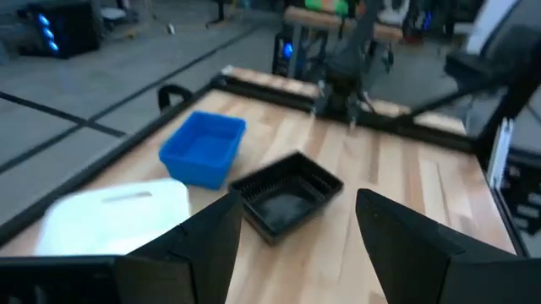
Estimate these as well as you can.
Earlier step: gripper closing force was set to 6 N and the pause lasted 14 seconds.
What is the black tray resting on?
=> The black tray is resting on a wooden tabletop.
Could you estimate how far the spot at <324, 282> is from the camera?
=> The range from the camera to the spot at <324, 282> is 38.4 cm.
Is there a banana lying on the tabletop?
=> No, there isn't.
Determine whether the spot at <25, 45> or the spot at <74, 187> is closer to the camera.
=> Comparing the spot at <25, 45> with the spot at <74, 187>, the nearer to the camera is the spot at <74, 187>.
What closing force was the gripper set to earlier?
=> 6 N
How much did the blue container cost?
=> Can't tell from the photo.
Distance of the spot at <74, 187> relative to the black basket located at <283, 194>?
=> Between the black basket located at <283, 194> and the spot at <74, 187>, the distance is 35.8 cm.
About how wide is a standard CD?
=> A standard CD is about 12 centimetres across.
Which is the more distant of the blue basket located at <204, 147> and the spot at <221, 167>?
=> Measured from the camera, the farther of the blue basket located at <204, 147> and the spot at <221, 167> is the blue basket located at <204, 147>.
